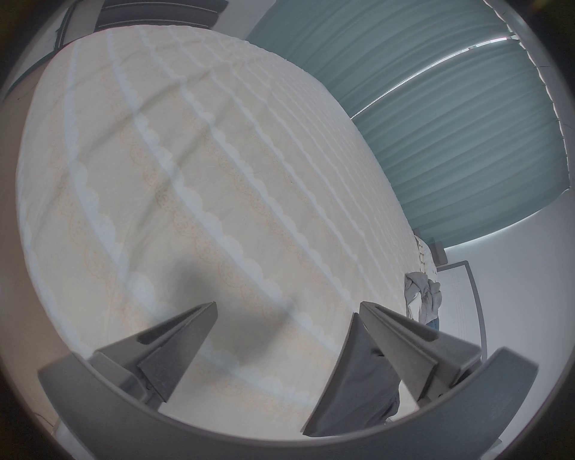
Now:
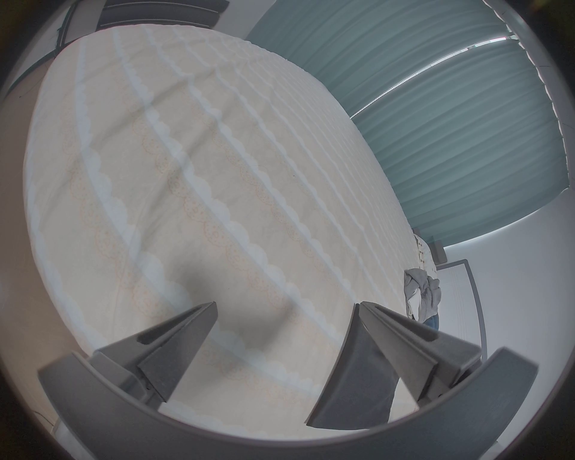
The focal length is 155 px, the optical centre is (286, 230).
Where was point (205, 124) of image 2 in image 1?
[197, 130]
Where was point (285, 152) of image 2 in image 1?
[282, 157]
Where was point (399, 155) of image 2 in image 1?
[400, 156]
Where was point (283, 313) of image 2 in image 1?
[279, 328]
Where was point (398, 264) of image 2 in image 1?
[399, 268]
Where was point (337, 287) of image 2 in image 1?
[335, 298]
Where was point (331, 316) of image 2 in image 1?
[329, 328]
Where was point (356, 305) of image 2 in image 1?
[354, 315]
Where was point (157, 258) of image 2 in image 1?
[147, 278]
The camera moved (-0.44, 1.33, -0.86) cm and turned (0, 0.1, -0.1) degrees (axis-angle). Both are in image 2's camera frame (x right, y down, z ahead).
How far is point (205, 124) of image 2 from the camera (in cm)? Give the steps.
In image 1: (197, 130)
Lens distortion: too large to triangulate
Estimated depth ≈ 15.5 cm
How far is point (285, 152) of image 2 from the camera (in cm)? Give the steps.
In image 1: (282, 157)
Lens distortion: small
Corrected for the turn = (282, 157) rotated by (0, -0.1, 0.1) degrees = (282, 157)
Disparity in y = 157 - 152 = 5 px, too small to triangulate
Estimated depth ≈ 24.0 cm
